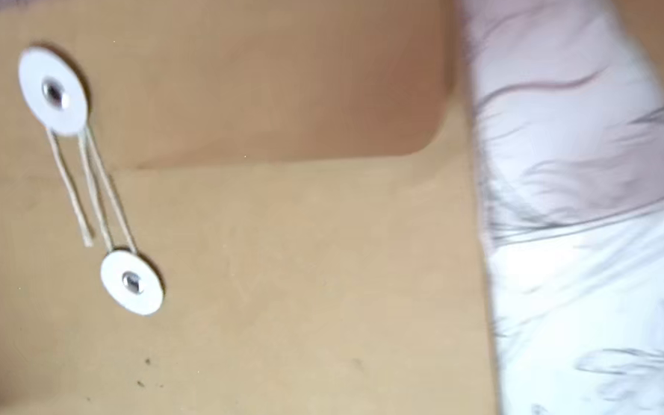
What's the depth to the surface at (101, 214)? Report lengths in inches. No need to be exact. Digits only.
7
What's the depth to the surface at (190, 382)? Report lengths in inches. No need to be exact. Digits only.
8
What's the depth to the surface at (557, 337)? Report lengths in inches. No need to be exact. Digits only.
5
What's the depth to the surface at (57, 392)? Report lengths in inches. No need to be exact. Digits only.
9
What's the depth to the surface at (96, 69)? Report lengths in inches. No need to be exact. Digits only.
6
